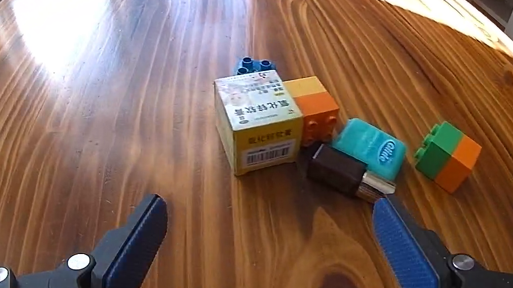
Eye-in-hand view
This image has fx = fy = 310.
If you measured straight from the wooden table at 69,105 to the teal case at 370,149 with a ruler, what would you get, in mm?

253 millimeters

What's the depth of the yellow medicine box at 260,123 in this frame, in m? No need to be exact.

0.18 meters

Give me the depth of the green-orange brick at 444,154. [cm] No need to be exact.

19 centimeters

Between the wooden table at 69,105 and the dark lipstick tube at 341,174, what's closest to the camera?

the dark lipstick tube

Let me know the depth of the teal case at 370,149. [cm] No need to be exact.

21 centimeters

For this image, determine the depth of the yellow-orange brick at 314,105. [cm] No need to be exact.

21 centimeters

